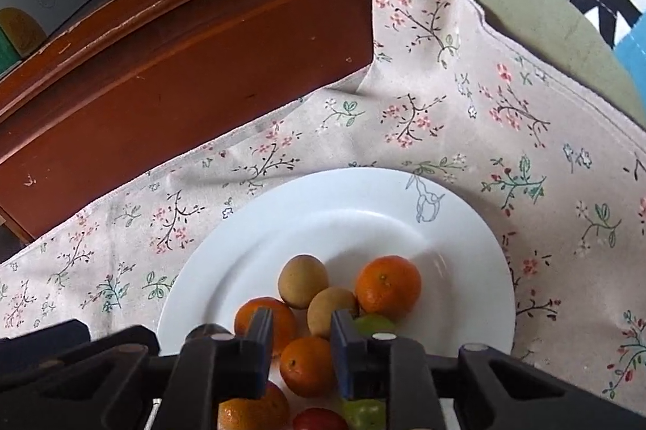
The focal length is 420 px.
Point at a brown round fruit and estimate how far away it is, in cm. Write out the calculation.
Position in the image: (303, 277)
Edge pixels: (283, 299), (320, 261)
Size in the image = √((320 − 283)² + (299 − 261)²) = 53 px
Real size ≈ 2.9 cm
Distance from the camera = focal length × real size / size in the image = 420 × 2.9 / 53 = 23.0 cm
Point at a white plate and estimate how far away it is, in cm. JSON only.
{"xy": [348, 218], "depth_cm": 26.7}
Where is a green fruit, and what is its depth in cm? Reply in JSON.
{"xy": [364, 414], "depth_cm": 16.2}
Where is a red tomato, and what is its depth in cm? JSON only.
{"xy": [313, 420], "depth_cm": 17.6}
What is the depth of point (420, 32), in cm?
26.7
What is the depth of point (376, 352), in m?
0.098
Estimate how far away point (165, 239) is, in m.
0.329
